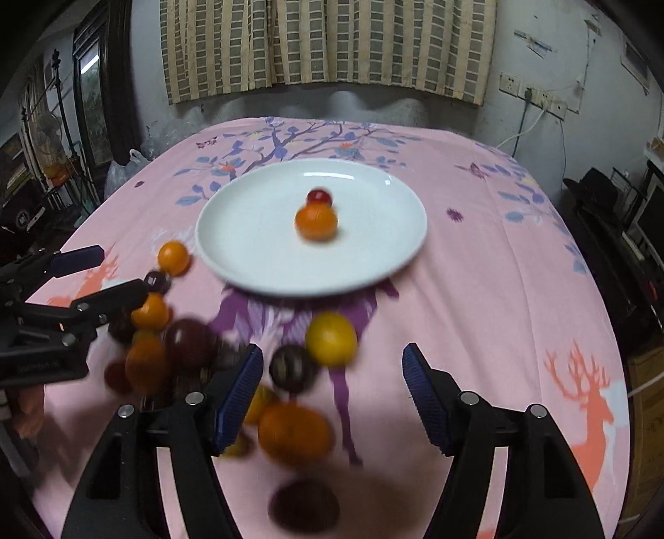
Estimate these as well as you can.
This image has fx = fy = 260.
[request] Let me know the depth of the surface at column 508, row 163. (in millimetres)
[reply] ~454 mm.
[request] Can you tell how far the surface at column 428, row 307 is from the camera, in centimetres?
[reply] ~21.3 cm.
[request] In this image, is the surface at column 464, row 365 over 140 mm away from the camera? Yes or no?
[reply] Yes.
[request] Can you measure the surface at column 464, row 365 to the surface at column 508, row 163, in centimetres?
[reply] ~54.6 cm.
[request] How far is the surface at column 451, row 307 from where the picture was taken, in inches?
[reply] ~8.4 in.
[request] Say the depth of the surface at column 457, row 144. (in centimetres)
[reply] ~50.5 cm.
